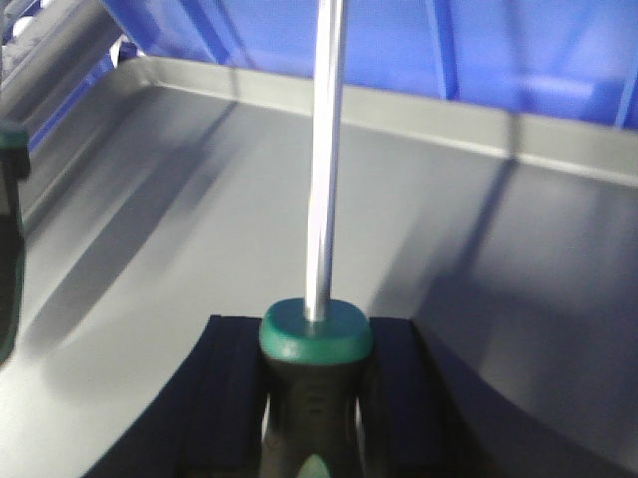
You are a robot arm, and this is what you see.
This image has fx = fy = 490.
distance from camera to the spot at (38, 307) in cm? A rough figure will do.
25
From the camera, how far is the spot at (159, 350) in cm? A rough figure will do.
21
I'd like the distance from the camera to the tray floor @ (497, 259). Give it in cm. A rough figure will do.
19
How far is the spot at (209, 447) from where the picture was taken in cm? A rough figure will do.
7
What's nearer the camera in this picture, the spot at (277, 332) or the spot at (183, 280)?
spot at (277, 332)
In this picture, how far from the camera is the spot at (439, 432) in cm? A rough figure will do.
8
